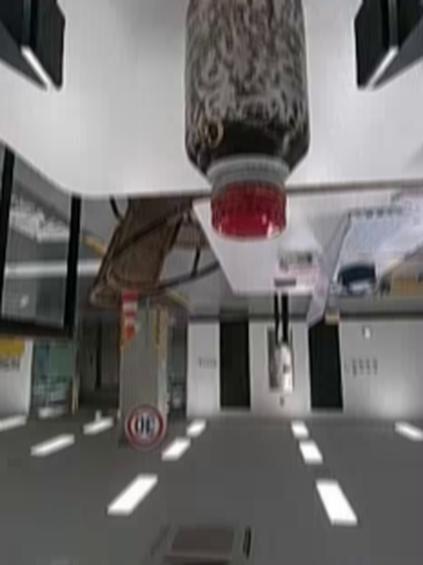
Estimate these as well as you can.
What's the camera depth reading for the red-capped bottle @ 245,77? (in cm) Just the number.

18

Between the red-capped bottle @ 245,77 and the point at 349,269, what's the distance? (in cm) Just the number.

126

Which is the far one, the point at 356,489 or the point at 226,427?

point at 226,427

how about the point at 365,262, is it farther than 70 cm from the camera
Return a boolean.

True

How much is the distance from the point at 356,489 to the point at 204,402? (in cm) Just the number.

401

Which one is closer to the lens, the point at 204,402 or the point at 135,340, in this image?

point at 135,340

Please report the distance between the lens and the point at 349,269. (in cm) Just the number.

136

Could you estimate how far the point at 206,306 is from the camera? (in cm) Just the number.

779

